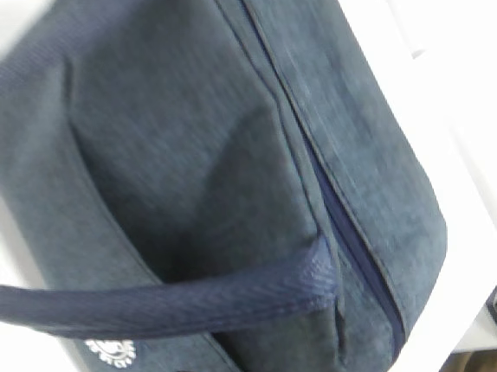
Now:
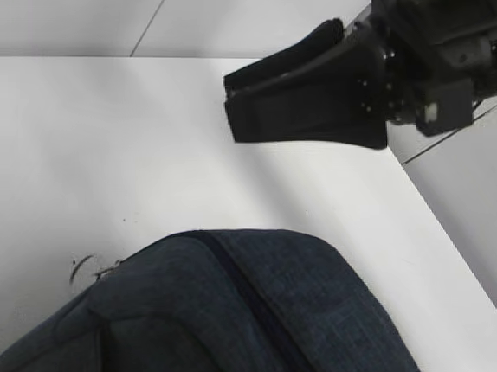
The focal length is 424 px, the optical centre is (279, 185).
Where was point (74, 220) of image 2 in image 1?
out of view
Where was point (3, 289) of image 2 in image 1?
out of view
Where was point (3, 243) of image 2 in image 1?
out of view
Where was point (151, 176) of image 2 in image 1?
out of view
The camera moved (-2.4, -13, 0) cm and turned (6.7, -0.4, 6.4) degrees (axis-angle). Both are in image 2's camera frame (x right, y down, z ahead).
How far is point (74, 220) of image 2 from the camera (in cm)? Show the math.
Match in image 1: out of view, so can't triangulate
Depth by eye ≈ 34.2 cm
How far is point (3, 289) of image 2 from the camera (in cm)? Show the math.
Match in image 1: out of view, so can't triangulate
Depth by eye ≈ 29.9 cm
